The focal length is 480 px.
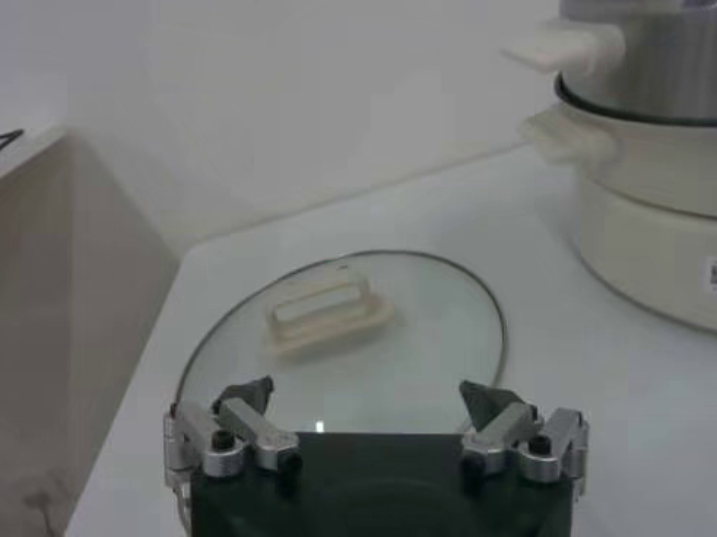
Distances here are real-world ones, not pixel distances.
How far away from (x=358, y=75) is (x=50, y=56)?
0.36 metres

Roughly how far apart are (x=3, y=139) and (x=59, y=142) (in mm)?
79

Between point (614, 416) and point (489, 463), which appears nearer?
point (489, 463)

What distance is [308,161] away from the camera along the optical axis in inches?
25.03

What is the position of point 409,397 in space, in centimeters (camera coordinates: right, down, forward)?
(3.7, 9.4, 35.0)

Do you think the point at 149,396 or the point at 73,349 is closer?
the point at 149,396

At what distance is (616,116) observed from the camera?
287 millimetres

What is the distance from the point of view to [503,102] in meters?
0.61

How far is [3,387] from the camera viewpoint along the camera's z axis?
0.79 meters

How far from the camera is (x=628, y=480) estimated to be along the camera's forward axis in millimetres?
262

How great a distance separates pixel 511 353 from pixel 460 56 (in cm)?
39.0

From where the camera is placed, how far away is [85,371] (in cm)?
78.9

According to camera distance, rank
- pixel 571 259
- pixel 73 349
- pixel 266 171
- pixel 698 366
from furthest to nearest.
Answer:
pixel 73 349
pixel 266 171
pixel 571 259
pixel 698 366

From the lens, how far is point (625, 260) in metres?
0.34

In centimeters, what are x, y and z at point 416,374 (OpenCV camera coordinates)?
(4.4, 8.0, 36.4)

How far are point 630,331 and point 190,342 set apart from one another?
38.9 cm

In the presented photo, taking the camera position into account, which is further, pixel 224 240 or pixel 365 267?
pixel 224 240

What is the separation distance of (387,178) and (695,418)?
45.7 centimetres

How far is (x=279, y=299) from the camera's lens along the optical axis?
390mm

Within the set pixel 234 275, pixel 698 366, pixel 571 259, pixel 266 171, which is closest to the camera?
pixel 698 366

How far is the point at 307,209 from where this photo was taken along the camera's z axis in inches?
26.19

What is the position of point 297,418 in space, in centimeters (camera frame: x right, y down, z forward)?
(-4.7, 11.3, 36.2)

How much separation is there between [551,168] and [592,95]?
0.27 m
